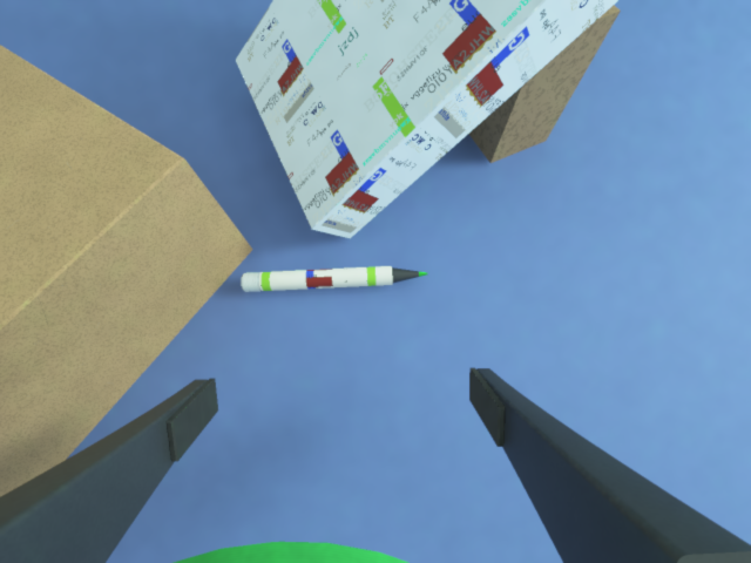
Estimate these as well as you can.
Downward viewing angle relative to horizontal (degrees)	68
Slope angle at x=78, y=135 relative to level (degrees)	0
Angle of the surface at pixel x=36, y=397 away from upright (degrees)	0
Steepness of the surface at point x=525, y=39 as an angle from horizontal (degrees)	90
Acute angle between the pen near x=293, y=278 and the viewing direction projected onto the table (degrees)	89
